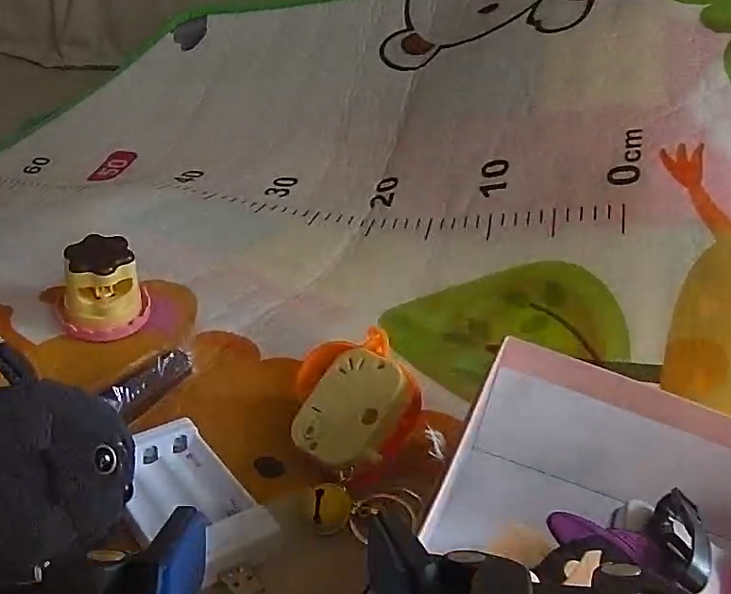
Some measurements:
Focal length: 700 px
**Question:** Let me know the depth of the point at (99, 530). I need it in centimetres.
**Answer:** 22.0 centimeters

**Question:** What's the depth to the point at (360, 142), in centimetres?
**Answer:** 60.9 centimeters

**Question:** Check whether the distance from the camera to the point at (212, 63) is below 93 centimeters. Reply YES or NO.
**Answer:** YES

**Question:** What depth would a depth sensor at the camera report for the point at (620, 420), in centimetres?
**Answer:** 30.1 centimeters

**Question:** please estimate depth for the point at (626, 167)
I need it in centimetres.
**Answer:** 43.9 centimeters

**Question:** In the actual world, the point at (684, 141) is how far from the point at (360, 142), in centimetres?
**Answer:** 28.5 centimeters

**Question:** Not the pixel distance, the real one: how far is the point at (620, 420) from the point at (626, 167), in centimetres?
**Answer:** 20.5 centimeters

**Question:** Along the viewing direction, how far away is the point at (553, 167), in centimetres?
**Answer:** 47.5 centimeters

